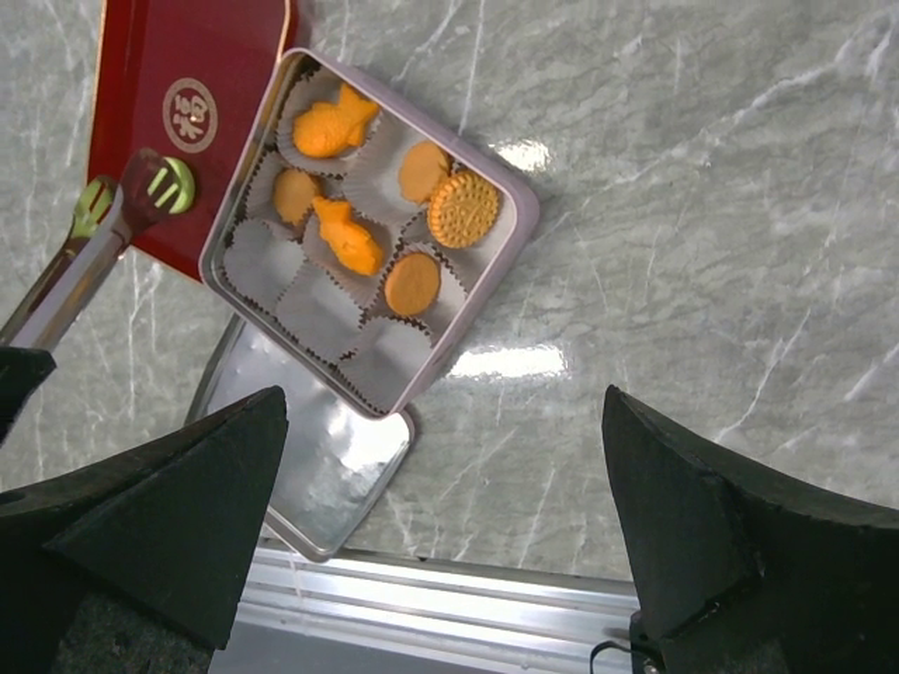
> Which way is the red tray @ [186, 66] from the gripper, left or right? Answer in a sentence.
That's left.
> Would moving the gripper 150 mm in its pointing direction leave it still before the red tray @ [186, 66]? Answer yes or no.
yes
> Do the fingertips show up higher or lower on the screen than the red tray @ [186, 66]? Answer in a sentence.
The fingertips are lower in the photo.
